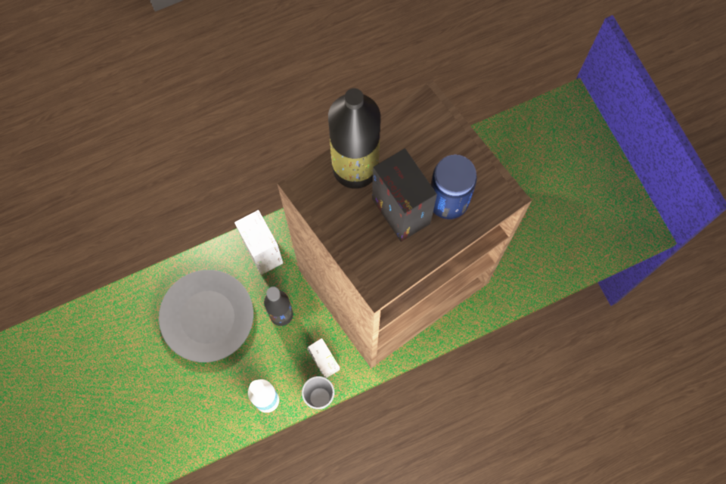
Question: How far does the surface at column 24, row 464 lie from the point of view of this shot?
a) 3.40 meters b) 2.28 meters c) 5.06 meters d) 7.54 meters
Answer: b) 2.28 meters

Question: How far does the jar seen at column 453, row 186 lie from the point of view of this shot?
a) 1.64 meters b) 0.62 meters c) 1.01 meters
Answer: a) 1.64 meters

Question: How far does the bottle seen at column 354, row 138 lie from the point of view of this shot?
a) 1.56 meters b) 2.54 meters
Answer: a) 1.56 meters

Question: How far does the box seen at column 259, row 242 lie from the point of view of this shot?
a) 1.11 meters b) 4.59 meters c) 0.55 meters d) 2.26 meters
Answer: d) 2.26 meters

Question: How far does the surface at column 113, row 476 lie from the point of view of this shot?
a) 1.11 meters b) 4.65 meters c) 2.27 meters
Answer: c) 2.27 meters

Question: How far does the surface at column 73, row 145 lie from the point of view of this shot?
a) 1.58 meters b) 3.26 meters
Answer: b) 3.26 meters

